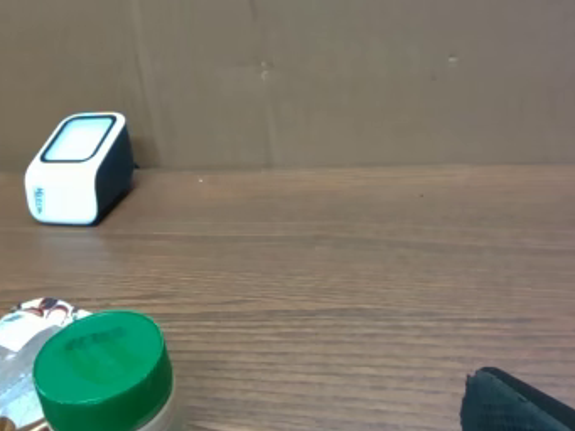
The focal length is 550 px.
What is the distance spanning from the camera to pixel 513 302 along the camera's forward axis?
40.7cm

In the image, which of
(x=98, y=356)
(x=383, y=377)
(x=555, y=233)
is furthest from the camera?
(x=555, y=233)

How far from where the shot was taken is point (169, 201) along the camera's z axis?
596 millimetres

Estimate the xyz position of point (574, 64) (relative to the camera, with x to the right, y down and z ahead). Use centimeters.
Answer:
(26.3, -14.1, 54.7)

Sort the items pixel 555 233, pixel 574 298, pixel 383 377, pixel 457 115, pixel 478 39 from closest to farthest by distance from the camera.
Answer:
pixel 383 377, pixel 574 298, pixel 555 233, pixel 478 39, pixel 457 115

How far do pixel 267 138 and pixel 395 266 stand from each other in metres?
0.253

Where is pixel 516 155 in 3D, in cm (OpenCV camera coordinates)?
(23.1, -6.2, 59.8)

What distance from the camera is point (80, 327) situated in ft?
0.910

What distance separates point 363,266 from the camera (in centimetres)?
45.9

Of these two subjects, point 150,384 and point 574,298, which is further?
point 574,298

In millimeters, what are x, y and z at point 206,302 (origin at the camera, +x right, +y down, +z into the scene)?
(-65, 68, 430)

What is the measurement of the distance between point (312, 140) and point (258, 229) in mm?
156

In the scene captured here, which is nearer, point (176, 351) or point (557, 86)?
point (176, 351)

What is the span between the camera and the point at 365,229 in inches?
20.09

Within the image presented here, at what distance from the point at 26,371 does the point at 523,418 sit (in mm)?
307

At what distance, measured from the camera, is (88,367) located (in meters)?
0.252

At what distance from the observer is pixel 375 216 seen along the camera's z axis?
0.528 m

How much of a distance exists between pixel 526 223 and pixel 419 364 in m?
0.203

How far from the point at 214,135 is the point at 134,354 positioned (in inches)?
16.82

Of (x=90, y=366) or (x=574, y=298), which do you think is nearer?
(x=90, y=366)

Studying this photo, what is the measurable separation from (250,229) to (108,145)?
182mm

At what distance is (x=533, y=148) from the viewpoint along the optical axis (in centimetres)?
59.2

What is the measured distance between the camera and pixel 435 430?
0.315 metres
